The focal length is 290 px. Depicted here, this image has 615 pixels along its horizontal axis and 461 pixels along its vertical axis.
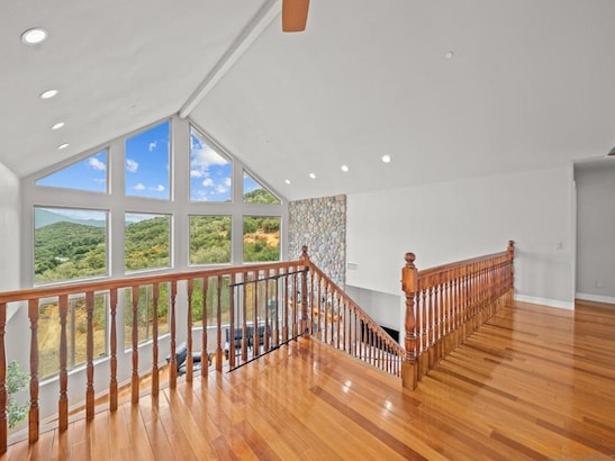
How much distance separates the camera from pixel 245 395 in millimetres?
2135

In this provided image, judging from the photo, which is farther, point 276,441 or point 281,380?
point 281,380

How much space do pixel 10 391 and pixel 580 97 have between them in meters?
7.32

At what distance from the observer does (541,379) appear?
2446 mm

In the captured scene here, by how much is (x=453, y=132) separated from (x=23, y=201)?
24.1 feet

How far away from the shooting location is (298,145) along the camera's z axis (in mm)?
6219

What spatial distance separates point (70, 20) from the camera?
201cm

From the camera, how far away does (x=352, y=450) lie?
1.64 m

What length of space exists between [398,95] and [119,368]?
22.9 ft

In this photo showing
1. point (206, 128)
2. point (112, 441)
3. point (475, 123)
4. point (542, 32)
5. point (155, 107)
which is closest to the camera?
point (112, 441)

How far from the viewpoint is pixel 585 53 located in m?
3.12

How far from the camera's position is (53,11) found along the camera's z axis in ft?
6.07

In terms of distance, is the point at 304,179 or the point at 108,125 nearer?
the point at 108,125

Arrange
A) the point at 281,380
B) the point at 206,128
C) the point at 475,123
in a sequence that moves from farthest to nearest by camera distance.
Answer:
the point at 206,128 → the point at 475,123 → the point at 281,380

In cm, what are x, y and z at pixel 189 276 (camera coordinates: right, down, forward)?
(-93, 36, 223)

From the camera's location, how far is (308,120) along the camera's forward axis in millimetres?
5345

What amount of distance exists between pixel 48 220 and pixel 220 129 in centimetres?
387

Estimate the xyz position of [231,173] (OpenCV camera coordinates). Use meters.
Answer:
(-2.12, -1.56, 7.84)

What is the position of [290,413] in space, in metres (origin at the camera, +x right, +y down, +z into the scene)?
(-0.12, 1.23, 1.95)

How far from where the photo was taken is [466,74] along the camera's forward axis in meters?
3.63

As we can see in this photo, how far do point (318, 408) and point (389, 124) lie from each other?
14.0 ft

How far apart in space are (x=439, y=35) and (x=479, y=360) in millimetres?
3399
